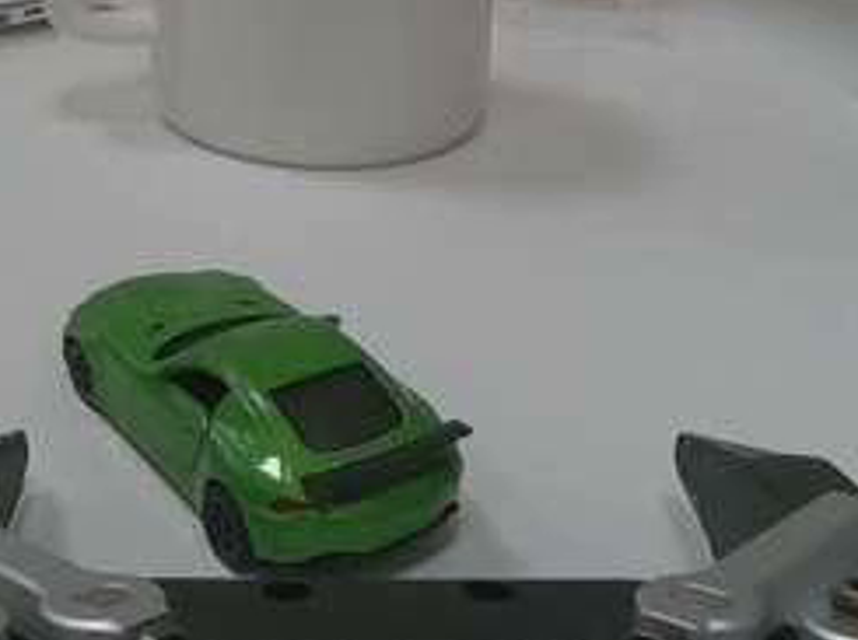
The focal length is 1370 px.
Quick check: width of the tiny green toy car near (x=299, y=449)?
Answer:
~3.6 cm
distance from camera to the tiny green toy car near (x=299, y=449)?
Answer:
~19.5 cm
